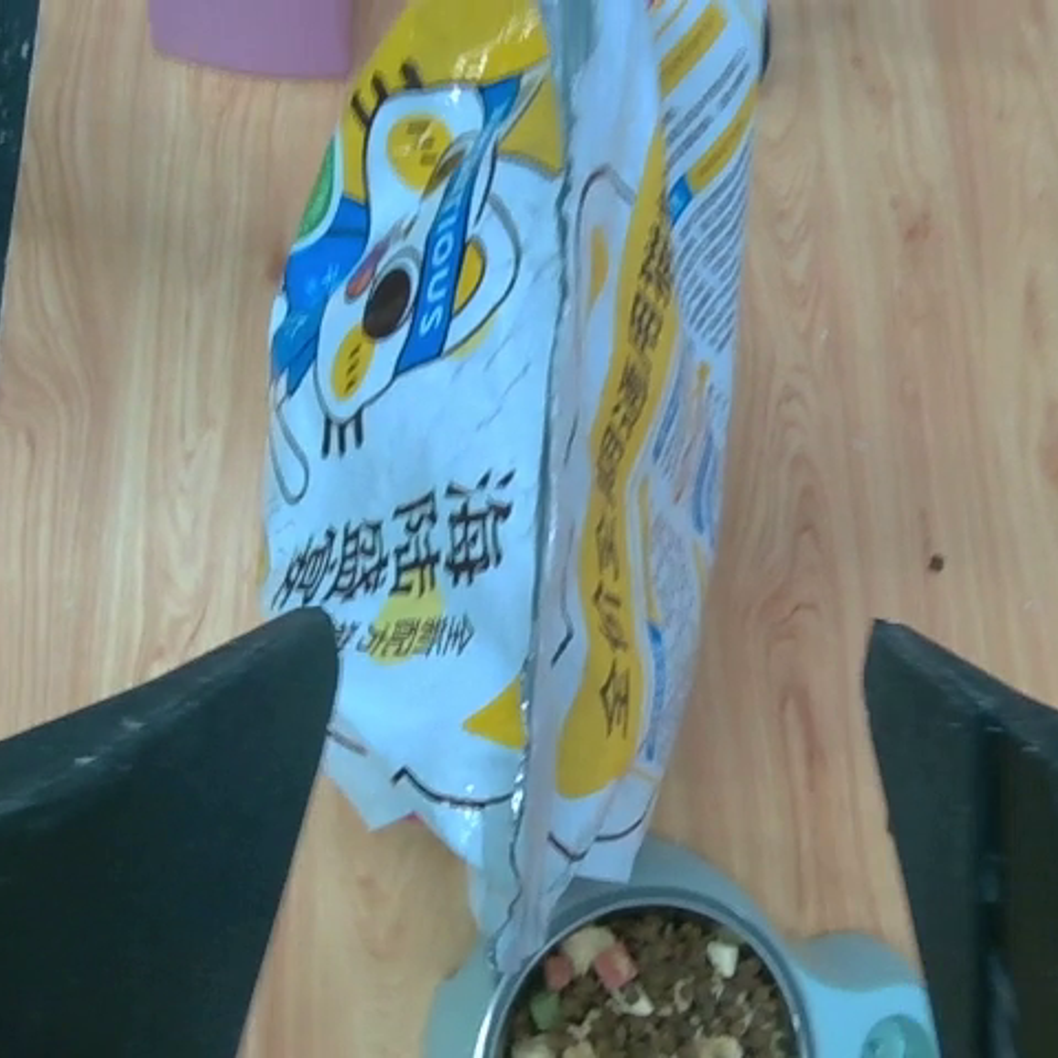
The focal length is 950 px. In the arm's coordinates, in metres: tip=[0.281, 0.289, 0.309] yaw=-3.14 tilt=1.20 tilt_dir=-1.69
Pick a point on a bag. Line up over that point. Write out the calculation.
Bag: at (510, 298)
Spot straight below the gripper: (552, 668)
Gap right in the image ≈ -0.008 m
Gap up in the image ≈ 0.087 m
Image right, in the arm's axes = (cos(yaw), sin(yaw)) = (cos(-3.14), sin(-3.14)) = (-1.000, -0.002)
Image up, in the arm's axes = (-sin(yaw), cos(yaw)) = (0.002, -1.000)
Move = gap right * image right + gap up * image up = -0.008 * (-1.000, -0.002) + 0.087 * (0.002, -1.000) = (0.008, -0.087) m
New position = tip + move = (0.281, 0.289) + (0.008, -0.087) = (0.289, 0.202) m
Distance to move = sqrt(0.008^2 + (-0.087)^2) = 0.087 m
Lined up before moving (within 0.02 m)? 0.087 >= 0.02, so no
